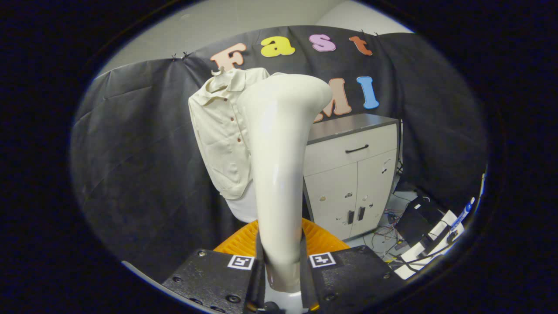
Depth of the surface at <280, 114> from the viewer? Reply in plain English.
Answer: Along the camera's viewing axis, the surface at <280, 114> is 92 millimeters out.
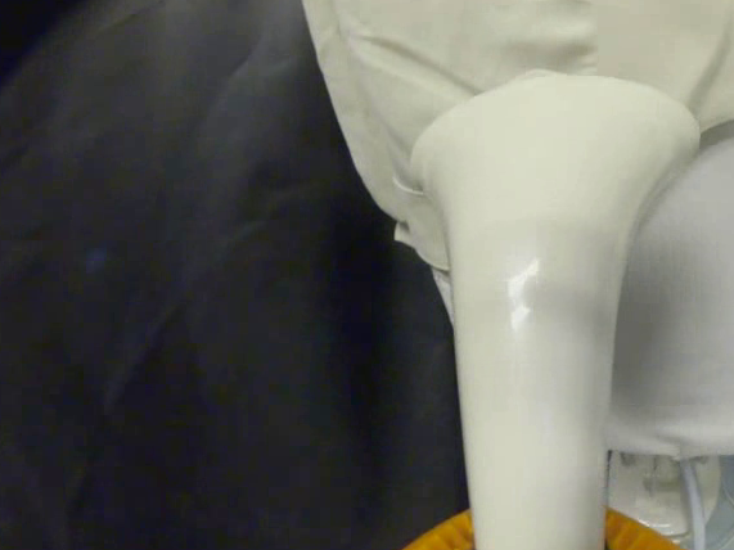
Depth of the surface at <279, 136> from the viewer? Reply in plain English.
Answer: Along the camera's viewing axis, the surface at <279, 136> is 362 millimeters out.
